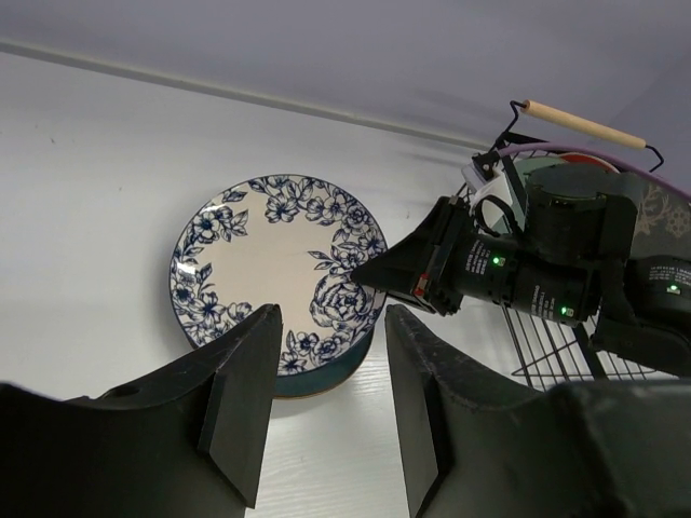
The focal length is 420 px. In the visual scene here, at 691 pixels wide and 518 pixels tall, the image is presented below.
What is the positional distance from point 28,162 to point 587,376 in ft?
2.439

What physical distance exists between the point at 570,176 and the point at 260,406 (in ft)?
0.876

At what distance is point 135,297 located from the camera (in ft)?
1.332

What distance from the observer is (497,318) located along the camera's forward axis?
591 mm

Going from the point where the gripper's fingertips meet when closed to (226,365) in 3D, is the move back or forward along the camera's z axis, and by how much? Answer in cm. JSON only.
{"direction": "back", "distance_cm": 6.0}

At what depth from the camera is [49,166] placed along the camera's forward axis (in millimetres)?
442

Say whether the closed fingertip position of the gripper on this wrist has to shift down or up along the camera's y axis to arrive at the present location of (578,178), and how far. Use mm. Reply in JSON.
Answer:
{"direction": "up", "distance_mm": 75}

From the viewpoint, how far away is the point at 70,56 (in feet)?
1.826

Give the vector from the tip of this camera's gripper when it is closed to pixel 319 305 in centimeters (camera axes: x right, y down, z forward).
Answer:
(-2.2, 2.2, 24.9)

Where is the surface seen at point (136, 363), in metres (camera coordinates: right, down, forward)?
(-0.190, 0.088, 0.375)

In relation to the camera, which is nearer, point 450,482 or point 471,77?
point 450,482

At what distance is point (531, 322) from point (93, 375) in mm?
550

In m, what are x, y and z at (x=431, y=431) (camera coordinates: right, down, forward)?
(0.014, 0.027, 0.070)

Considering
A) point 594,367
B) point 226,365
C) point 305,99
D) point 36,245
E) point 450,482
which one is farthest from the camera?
point 305,99

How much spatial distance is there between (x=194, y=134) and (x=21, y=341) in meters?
0.316

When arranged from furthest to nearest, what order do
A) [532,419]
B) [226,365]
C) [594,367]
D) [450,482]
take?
[594,367]
[226,365]
[450,482]
[532,419]

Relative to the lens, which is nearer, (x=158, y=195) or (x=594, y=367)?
(x=158, y=195)

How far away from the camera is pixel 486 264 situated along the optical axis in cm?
33.4

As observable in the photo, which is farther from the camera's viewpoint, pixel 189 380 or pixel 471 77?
pixel 471 77

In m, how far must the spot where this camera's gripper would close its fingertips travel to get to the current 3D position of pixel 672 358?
0.246

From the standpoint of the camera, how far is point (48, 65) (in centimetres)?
51.6

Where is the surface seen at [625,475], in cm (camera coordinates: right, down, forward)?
(1.9, 1.5, 2.9)

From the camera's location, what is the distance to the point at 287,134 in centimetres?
62.0

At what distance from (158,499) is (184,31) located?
25.53 inches

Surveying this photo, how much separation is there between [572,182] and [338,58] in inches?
18.94

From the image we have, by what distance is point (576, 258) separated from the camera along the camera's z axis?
0.289 meters

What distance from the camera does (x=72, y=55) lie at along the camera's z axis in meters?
0.559
